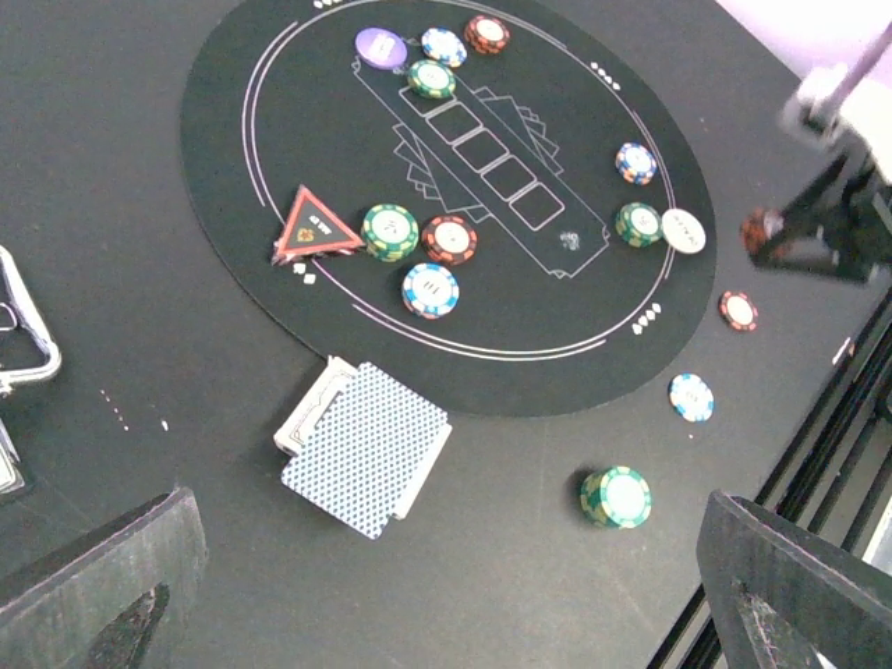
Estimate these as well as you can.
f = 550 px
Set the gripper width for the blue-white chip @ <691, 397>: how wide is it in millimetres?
Maybe 42 millimeters.

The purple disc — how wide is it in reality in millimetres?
Looks like 47 millimeters.

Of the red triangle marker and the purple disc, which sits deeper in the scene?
The purple disc is more distant.

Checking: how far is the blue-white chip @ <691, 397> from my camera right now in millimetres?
That's 442 millimeters.

